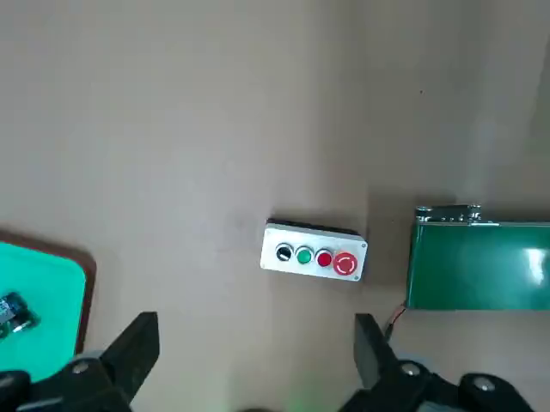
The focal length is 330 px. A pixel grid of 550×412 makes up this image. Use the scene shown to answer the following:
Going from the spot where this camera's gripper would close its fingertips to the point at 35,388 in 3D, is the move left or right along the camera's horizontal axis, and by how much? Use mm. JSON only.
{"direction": "left", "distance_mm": 62}

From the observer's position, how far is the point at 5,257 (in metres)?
0.610

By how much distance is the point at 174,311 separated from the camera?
0.646 meters

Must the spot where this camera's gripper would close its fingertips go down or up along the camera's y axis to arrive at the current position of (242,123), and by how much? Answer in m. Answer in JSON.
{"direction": "up", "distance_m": 0.200}

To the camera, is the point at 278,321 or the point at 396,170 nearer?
the point at 396,170

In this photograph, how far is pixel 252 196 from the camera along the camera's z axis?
0.596 m

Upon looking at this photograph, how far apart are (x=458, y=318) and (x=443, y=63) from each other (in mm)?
475

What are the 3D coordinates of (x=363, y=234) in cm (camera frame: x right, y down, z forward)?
(16.0, 4.4, 61.1)

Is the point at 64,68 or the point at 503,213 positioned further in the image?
the point at 503,213

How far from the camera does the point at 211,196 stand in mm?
596

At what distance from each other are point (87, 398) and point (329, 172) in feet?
1.762

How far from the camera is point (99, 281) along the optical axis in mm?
632

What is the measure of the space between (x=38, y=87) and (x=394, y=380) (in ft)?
2.240

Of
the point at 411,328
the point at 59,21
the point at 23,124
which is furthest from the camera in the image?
the point at 411,328

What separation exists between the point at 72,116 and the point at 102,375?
0.595 metres

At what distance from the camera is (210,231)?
2.000 feet

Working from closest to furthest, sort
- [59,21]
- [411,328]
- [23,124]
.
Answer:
1. [59,21]
2. [23,124]
3. [411,328]

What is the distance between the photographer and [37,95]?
1.827 feet

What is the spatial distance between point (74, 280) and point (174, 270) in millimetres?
186

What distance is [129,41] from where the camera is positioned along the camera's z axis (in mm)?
538

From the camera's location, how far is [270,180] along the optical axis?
23.19 inches

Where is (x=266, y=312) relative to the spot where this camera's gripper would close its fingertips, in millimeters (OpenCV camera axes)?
(-10, 146, 489)

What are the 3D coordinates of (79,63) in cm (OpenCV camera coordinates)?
(-32.5, -24.3, 54.6)

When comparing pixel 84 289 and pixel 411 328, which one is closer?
pixel 84 289

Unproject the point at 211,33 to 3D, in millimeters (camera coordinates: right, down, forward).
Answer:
(-104, -288, 535)

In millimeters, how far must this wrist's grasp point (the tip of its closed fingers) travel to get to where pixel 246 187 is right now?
448

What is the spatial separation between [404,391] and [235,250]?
1.781 ft
